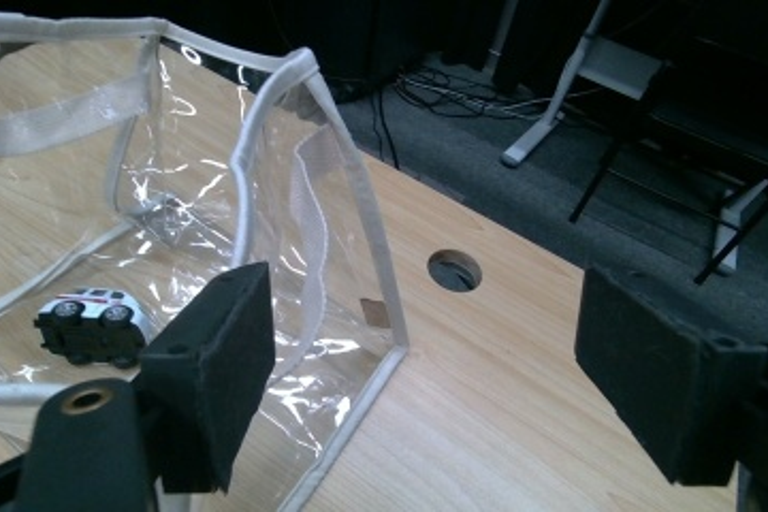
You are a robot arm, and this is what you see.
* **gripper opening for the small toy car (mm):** 46
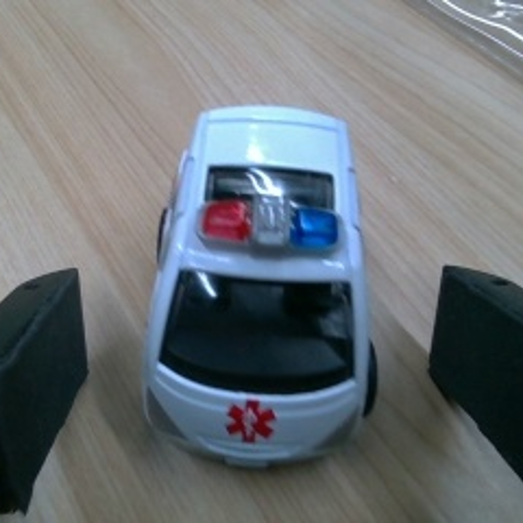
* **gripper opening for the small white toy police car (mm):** 38
